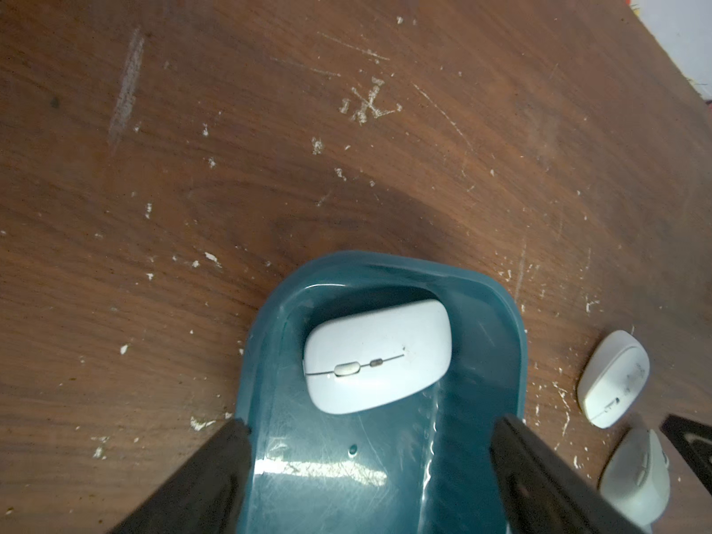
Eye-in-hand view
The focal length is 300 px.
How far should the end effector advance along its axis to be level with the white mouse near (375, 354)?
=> 76 millimetres or so.
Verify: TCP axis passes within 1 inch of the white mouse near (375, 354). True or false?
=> false
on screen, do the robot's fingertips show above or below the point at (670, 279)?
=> In the picture, the robot's fingertips are below the point at (670, 279).
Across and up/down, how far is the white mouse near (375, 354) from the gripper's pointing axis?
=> Move 7 millimetres right and 40 millimetres down.
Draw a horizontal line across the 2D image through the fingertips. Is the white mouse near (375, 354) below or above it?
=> The white mouse near (375, 354) appears above the fingertips in the 2D image.
